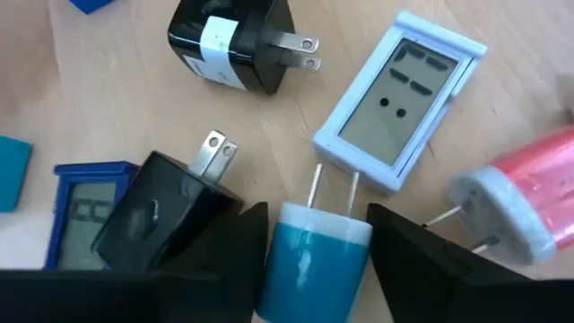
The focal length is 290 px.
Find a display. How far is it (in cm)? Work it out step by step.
Pixel: (399, 99)
Edge pixels: (365, 150), (430, 50)
Size in the image = sqrt((430 - 365)^2 + (150 - 50)^2) = 119 px
True size ≈ 4.5 cm
Depth = focal length * true size / size in the image = 290 * 4.5 / 119 = 11.0 cm
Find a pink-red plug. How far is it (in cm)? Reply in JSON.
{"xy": [529, 193], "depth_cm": 7.2}
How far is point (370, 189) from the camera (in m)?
0.110
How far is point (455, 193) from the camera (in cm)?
9.4
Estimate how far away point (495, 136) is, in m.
0.107
